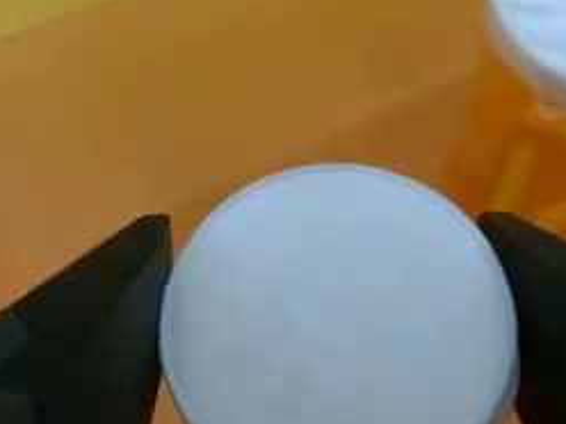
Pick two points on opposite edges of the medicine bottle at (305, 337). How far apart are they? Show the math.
Actual size ≈ 4.3 cm
Endpoints: (160, 337), (516, 337)
Size in pixels = 516 − 160 = 356 px
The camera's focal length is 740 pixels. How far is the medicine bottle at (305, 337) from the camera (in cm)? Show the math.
Depth = focal length × actual size ÷ size in pixels = 740 × 4.3 ÷ 356 = 8.9 cm
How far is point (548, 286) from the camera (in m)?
0.084
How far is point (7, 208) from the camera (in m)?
0.192
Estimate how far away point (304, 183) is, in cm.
10.1
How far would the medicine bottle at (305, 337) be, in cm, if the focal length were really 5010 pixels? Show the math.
Depth = focal length × actual size ÷ size in pixels = 5010 × 4.3 ÷ 356 = 60.5 cm
